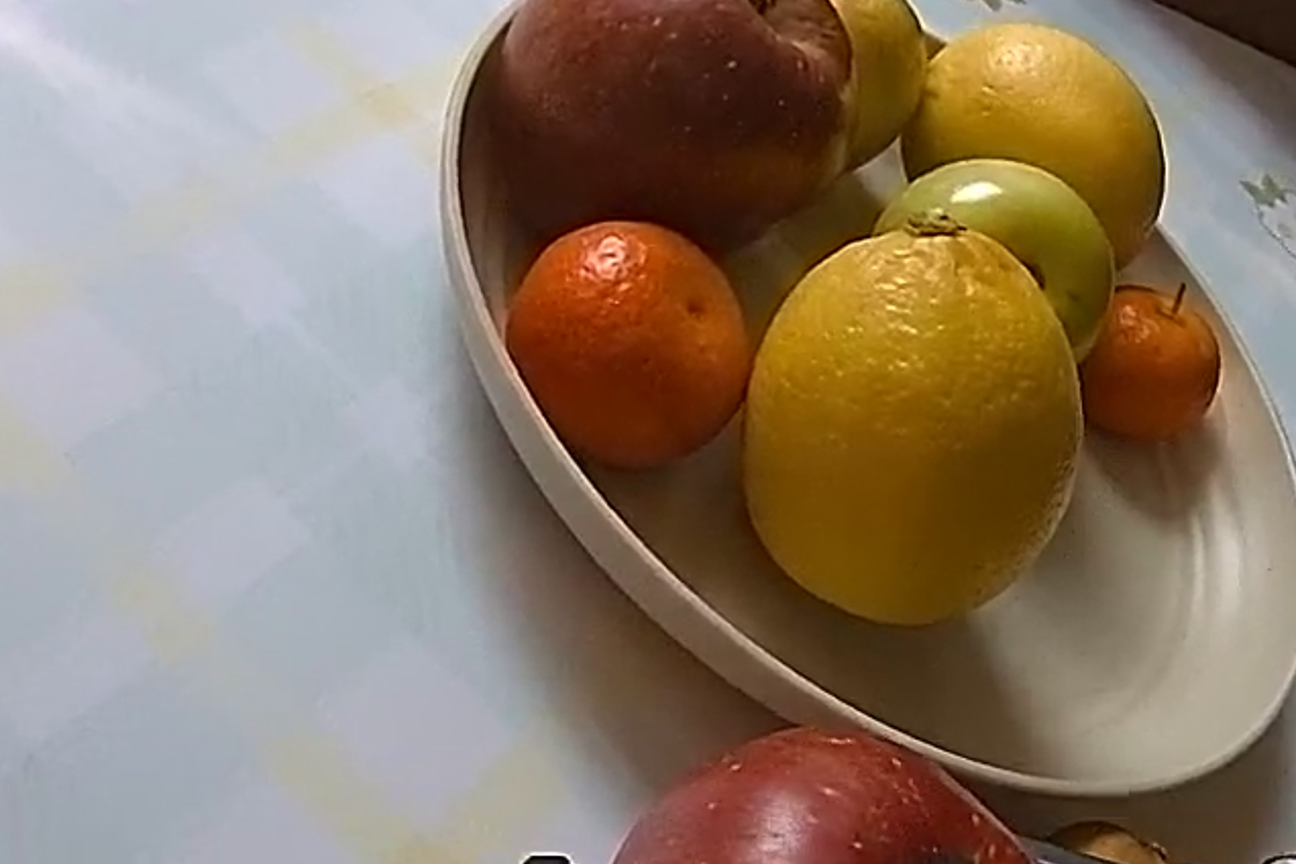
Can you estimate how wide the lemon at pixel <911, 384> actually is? about 5.2 centimetres
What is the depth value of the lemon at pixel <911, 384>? about 21.8 centimetres
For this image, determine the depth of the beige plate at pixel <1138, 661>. about 29.0 centimetres
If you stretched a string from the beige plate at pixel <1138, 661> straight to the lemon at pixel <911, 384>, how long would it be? about 10.0 centimetres
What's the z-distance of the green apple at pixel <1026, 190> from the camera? about 27.5 centimetres
